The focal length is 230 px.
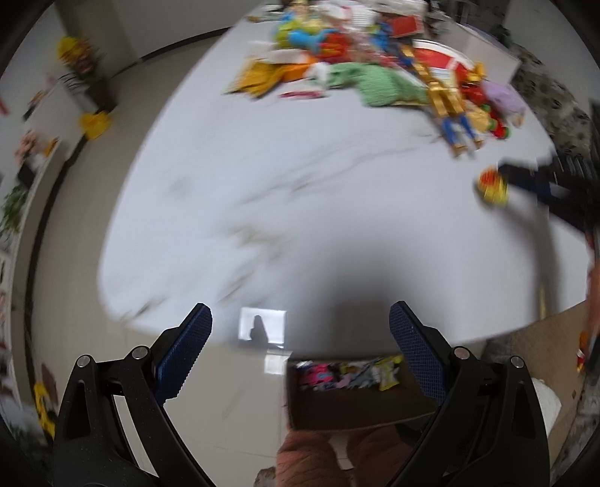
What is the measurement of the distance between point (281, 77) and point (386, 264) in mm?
291

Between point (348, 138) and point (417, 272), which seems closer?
point (417, 272)

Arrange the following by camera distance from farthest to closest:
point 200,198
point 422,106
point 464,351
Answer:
point 422,106
point 200,198
point 464,351

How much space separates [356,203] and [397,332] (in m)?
0.128

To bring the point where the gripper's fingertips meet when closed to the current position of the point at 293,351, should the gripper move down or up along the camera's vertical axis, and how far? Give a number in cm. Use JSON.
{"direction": "down", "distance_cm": 5.0}

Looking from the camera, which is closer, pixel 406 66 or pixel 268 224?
pixel 268 224

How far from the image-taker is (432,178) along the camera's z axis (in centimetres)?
21.4

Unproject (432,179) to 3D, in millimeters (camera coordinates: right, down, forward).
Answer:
(141, -69, 214)

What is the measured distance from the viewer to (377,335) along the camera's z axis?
16.7 centimetres

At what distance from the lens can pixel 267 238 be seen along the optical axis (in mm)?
198

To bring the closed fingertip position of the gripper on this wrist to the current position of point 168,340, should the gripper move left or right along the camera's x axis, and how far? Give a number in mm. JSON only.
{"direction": "left", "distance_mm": 58}

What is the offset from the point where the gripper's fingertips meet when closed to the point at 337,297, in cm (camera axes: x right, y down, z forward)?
(2.9, 0.8, 4.8)

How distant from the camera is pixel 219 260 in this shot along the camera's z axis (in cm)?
19.2

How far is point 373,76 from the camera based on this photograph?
23.2 centimetres

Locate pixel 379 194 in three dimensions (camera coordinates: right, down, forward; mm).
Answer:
(74, -47, 208)

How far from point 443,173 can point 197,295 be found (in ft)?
0.924

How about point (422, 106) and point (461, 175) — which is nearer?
point (461, 175)

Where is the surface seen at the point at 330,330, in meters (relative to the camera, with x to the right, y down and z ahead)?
(0.023, 0.068, 0.170)

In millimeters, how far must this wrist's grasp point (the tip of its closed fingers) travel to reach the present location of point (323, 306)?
52

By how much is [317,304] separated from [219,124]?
0.789ft

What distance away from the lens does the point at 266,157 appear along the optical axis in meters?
0.227

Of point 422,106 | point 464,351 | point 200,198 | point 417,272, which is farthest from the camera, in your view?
point 422,106

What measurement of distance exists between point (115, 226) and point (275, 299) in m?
0.216

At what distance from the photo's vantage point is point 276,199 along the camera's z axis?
0.210m

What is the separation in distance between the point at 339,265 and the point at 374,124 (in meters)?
0.179

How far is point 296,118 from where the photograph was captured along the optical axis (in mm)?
247

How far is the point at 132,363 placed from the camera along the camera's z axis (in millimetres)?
61
